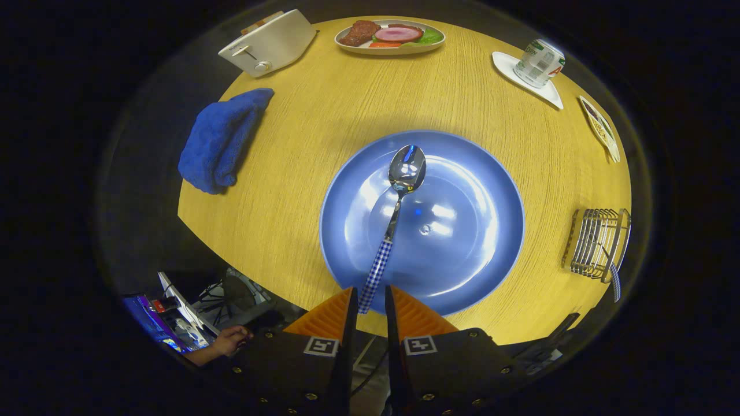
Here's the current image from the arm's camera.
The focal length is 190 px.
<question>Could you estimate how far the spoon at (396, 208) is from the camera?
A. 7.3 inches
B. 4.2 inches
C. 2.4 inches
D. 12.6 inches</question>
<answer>A.</answer>
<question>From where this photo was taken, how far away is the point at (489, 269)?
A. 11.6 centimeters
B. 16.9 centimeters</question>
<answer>B.</answer>
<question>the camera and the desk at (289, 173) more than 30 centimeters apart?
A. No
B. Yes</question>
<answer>A.</answer>
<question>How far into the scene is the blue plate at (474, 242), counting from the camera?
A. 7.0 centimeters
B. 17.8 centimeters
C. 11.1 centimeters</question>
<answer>B.</answer>
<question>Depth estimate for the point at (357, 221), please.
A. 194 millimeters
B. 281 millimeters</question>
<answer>A.</answer>
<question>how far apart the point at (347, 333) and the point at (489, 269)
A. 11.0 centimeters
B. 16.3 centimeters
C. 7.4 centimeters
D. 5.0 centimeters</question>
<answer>B.</answer>
